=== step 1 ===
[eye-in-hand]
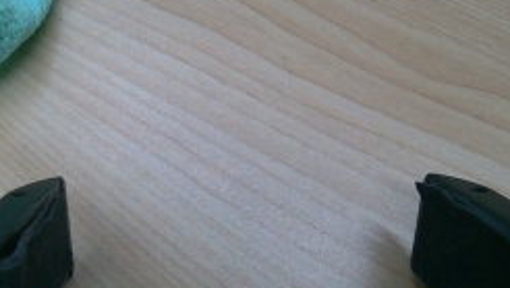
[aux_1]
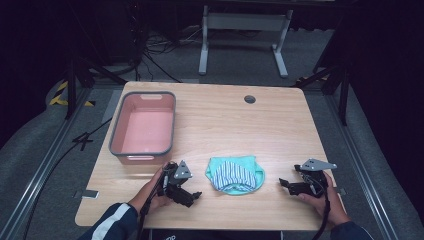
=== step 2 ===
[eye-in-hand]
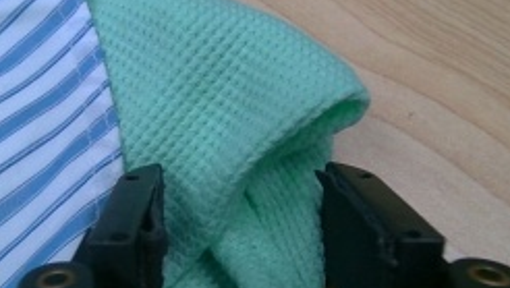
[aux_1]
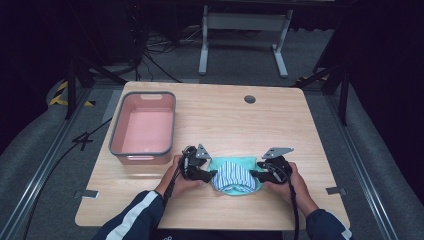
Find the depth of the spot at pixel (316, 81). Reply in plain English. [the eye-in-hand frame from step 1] Depth: 134 mm.
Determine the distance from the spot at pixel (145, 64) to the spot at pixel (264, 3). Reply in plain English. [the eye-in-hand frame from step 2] Estimated: 53 mm.
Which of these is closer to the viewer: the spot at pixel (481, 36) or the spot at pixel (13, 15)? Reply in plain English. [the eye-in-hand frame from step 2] The spot at pixel (13, 15), by the look of it.
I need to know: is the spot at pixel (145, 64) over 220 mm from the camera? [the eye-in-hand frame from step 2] no
